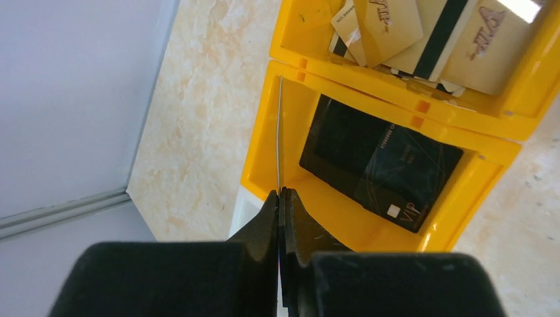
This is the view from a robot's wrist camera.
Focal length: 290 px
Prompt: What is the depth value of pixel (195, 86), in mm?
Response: 414

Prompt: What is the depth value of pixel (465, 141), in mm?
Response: 166

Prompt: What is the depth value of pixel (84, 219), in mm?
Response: 606

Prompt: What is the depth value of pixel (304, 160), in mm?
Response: 312

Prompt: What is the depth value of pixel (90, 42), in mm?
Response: 391

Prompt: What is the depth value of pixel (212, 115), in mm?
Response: 404

